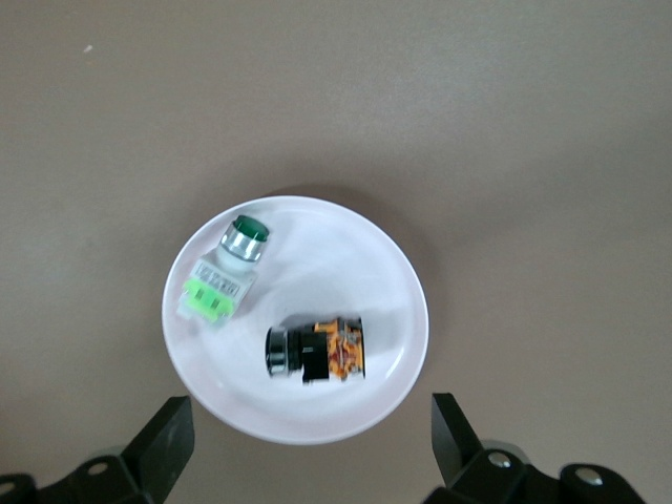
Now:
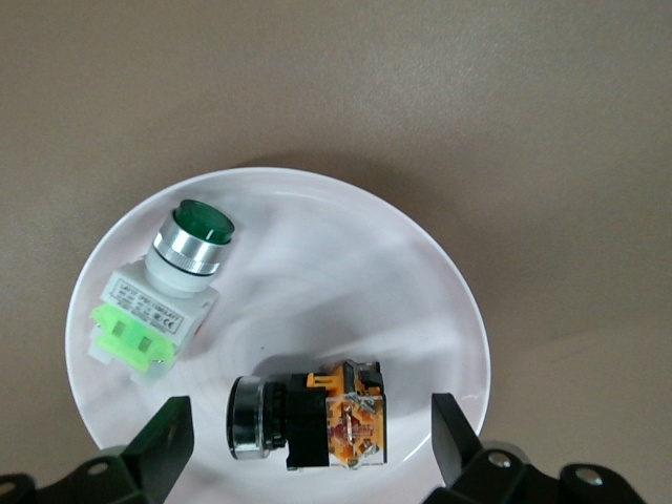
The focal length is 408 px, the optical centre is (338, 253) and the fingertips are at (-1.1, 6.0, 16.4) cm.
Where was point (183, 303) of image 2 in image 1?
[239, 277]
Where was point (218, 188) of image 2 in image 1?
[259, 207]
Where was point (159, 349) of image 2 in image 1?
[224, 306]
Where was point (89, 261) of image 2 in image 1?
[181, 252]
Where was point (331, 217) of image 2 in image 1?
[329, 226]
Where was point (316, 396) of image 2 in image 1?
[320, 337]
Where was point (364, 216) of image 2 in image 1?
[351, 226]
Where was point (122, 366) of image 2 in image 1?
[198, 321]
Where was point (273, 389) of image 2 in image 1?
[293, 334]
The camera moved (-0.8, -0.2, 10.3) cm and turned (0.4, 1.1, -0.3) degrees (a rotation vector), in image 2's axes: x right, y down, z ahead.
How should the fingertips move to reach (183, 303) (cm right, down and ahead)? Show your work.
Match in image 1: (239, 277)
Lens distortion: small
With the camera's turn undone = (239, 277) rotated by (-0.4, -1.1, 0.3) degrees = (230, 279)
Parallax in x = 230 - 183 = 47 px
Pixels from centre = 230 - 338 = -108 px
Depth = (focal length × move right - pixels from centre × move ahead) / parallax = (408 × (-0.8) - (-108) × 10.3) / 47 = (-326.4 - (-1112.4)) / 47 = 786 / 47 = 16.7 cm
Right of the camera = (x - centre x) × depth / focal length = (183 - 338) × 16.7 / 408 = -6.3 cm
Down from the camera = (y - centre y) × depth / focal length = (303 - 253) × 16.7 / 408 = 2.0 cm
Offset = (right, down, depth) - fingertips = (-6.3, 2.0, 16.7) - (-1.1, 6.0, 16.4) = (-5.2, -4.0, 0.3) cm
Would the fingertips close on that exact spot? no
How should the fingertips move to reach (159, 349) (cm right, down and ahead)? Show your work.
Match in image 1: (224, 306)
Lens distortion: small
With the camera's turn undone = (224, 306) rotated by (-0.4, -1.1, 0.3) degrees = (215, 309)
Parallax in x = 215 - 159 = 56 px
Pixels from centre = 215 - 338 = -123 px
Depth = (focal length × move right - pixels from centre × move ahead) / parallax = (408 × (-0.8) - (-123) × 10.3) / 56 = (-326.4 - (-1266.9)) / 56 = 940.5 / 56 = 16.8 cm
Right of the camera = (x - centre x) × depth / focal length = (159 - 338) × 16.8 / 408 = -7.4 cm
Down from the camera = (y - centre y) × depth / focal length = (349 - 253) × 16.8 / 408 = 4.0 cm
Offset = (right, down, depth) - fingertips = (-7.4, 4.0, 16.8) - (-1.1, 6.0, 16.4) = (-6.3, -2.0, 0.4) cm
Would the fingertips close on that exact spot? no
